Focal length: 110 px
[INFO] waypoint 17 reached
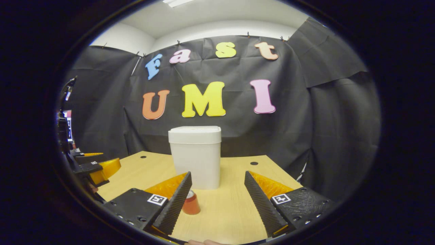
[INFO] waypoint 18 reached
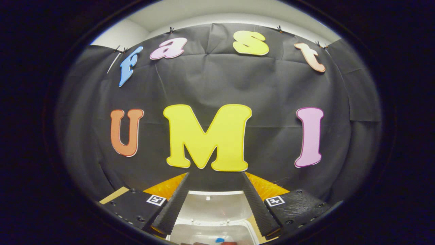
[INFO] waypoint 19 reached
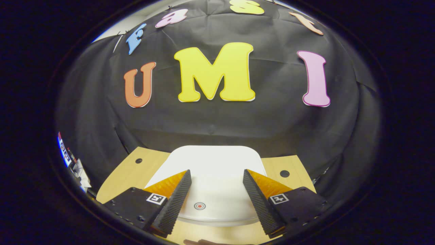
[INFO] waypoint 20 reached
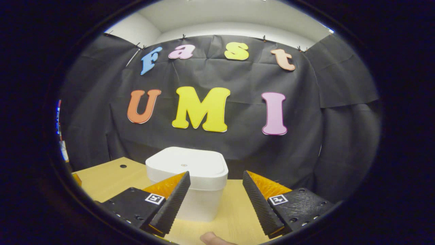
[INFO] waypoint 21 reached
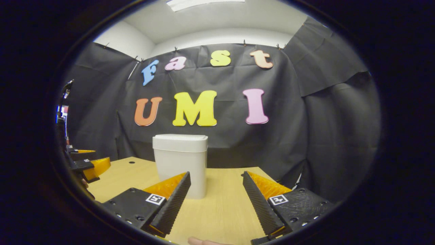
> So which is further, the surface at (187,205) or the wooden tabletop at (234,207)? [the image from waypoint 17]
wooden tabletop at (234,207)
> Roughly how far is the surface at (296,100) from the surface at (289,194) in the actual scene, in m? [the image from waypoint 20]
0.740
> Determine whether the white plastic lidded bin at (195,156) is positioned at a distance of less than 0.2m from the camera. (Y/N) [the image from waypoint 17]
N
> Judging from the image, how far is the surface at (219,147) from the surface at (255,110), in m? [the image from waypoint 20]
0.325
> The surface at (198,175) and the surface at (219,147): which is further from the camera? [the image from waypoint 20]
surface at (219,147)
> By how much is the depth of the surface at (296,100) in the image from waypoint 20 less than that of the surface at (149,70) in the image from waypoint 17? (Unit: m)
0.304
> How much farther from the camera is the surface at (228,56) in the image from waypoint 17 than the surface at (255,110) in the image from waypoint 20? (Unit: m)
0.162
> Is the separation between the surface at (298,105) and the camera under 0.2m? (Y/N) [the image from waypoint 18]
N
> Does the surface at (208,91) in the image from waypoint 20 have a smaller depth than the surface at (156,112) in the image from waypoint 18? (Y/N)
N
